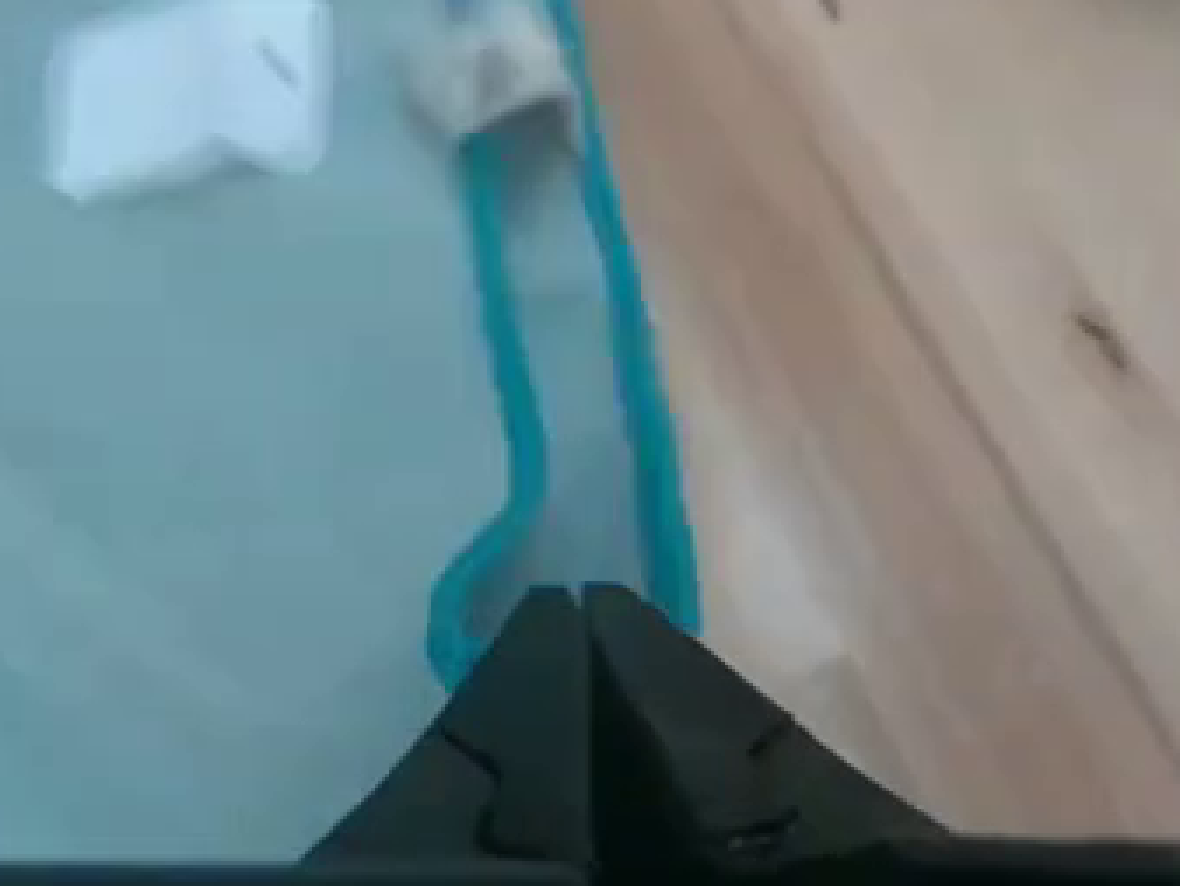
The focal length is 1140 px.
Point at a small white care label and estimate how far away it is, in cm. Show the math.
Location: (190, 78)
Endpoints: (48, 102), (329, 65)
Size in pixels = √((329 - 48)² + (102 - 65)²) = 283 px
Physical size ≈ 5.0 cm
Depth = focal length × physical size / size in pixels = 1140 × 5.0 / 283 = 20.1 cm
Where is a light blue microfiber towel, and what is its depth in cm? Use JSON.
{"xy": [19, 502], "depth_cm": 17.5}
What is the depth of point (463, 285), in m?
0.182
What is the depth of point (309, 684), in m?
0.162
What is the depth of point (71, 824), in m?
0.158
